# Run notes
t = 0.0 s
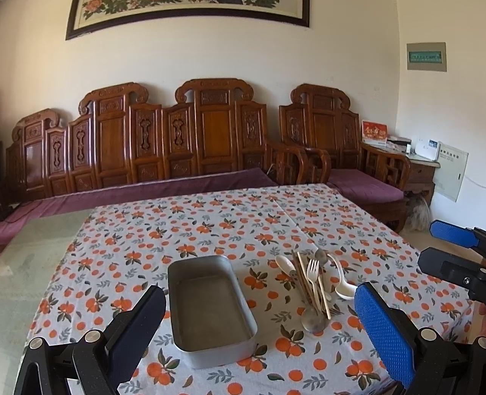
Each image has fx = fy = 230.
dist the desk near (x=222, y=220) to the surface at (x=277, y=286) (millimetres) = 313
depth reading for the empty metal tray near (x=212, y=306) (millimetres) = 394
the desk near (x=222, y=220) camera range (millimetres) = 710
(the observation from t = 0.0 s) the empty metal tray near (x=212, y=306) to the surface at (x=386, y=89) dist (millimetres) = 2284
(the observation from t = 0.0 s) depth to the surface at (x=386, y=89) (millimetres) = 1727
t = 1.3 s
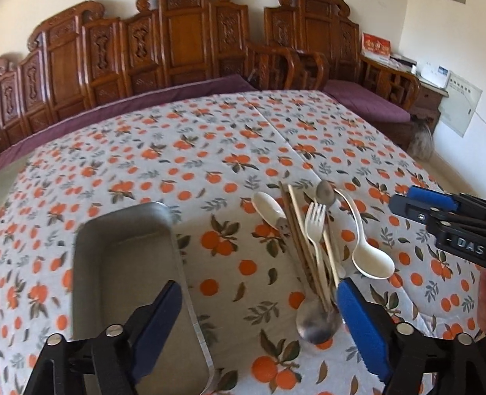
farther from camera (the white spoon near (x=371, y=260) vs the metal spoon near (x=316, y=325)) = white spoon
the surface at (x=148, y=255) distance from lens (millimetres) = 264
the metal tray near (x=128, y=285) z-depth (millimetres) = 235
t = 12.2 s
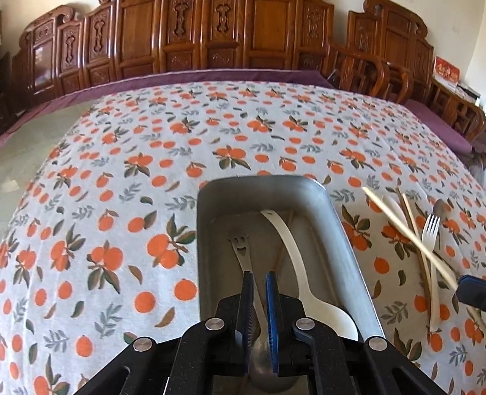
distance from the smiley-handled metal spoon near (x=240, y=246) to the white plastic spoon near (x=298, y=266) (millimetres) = 63
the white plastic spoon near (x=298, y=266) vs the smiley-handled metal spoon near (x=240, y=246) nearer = white plastic spoon
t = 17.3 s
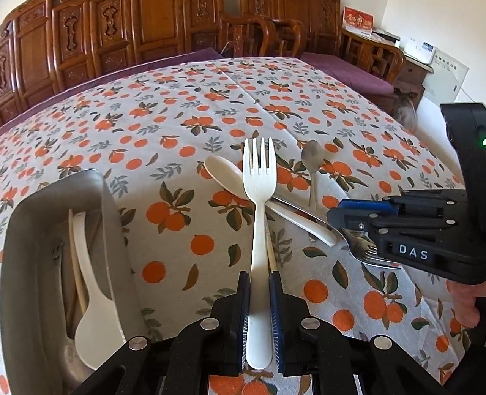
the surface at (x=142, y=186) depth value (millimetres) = 249
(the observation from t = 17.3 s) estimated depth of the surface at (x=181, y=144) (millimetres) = 302
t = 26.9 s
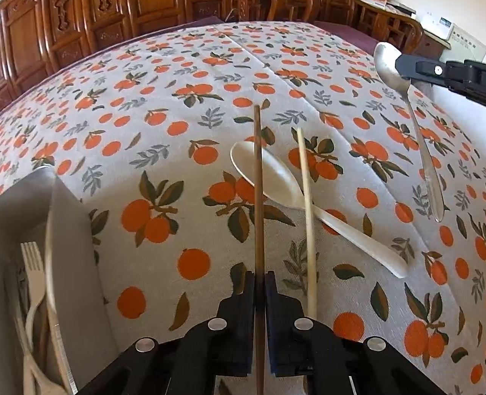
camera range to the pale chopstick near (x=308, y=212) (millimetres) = 160
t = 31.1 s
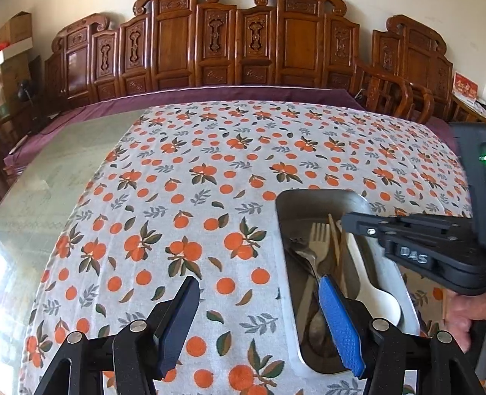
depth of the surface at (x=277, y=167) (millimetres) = 412
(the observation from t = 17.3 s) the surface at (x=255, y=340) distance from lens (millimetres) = 94
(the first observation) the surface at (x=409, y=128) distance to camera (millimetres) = 1723
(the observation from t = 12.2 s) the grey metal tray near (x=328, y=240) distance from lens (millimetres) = 214
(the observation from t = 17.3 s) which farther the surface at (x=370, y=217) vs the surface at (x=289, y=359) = surface at (x=370, y=217)
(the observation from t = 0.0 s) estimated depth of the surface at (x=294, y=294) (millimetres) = 421
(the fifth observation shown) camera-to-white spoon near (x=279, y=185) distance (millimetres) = 171
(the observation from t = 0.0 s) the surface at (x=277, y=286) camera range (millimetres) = 446
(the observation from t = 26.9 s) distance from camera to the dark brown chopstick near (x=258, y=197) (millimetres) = 159
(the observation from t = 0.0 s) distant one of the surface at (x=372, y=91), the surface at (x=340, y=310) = surface at (x=372, y=91)
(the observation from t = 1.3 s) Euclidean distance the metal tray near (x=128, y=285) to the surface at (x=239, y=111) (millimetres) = 482
